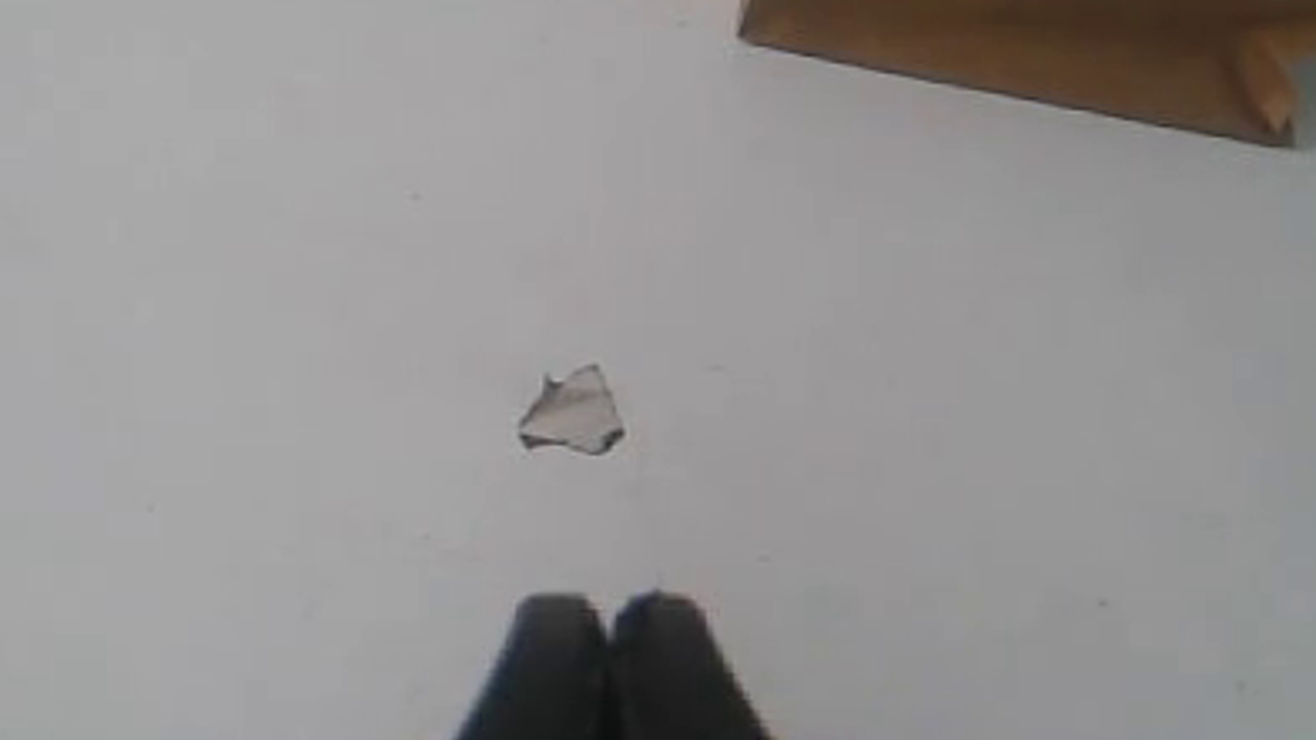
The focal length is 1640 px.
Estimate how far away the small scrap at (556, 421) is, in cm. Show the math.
True size ≈ 2.0 cm
Edge pixels: (521, 434), (613, 403)
Size in the image = sqrt((613 - 521)^2 + (434 - 403)^2) = 97 px
Distance = focal length * true size / size in the image = 1640 * 2.0 / 97 = 33.8 cm
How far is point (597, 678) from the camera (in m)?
0.10
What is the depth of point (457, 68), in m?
0.40
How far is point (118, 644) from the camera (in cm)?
28.7
